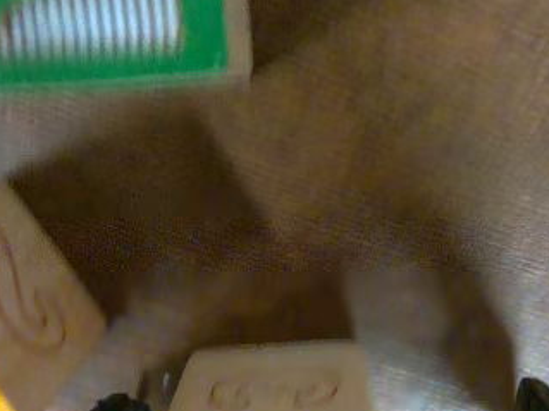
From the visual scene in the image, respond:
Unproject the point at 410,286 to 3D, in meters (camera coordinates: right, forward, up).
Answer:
(0.023, 0.094, -0.014)

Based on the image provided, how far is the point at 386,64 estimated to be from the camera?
0.088 meters

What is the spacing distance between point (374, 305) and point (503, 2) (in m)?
0.053

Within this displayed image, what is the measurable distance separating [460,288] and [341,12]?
49 millimetres

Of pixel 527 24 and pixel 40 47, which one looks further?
pixel 527 24

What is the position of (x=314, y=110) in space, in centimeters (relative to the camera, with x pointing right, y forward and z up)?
(0.6, 8.9, 1.5)

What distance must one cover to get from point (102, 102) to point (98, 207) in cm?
1.7

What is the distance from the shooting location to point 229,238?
94mm

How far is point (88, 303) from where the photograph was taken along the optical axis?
0.312 feet

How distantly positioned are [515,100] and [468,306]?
35 mm

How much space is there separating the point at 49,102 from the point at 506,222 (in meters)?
0.077

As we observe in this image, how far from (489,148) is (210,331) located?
2.21 inches

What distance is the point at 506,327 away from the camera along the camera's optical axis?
0.095 m

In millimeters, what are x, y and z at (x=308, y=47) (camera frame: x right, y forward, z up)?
(5, 87, 24)

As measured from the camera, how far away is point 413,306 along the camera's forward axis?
9.5 cm

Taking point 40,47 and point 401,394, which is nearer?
point 40,47

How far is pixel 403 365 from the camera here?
0.319 ft

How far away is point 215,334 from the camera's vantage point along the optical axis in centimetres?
9.7

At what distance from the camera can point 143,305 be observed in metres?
0.097

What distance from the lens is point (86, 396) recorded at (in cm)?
10.1

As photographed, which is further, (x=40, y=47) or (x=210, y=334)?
(x=210, y=334)
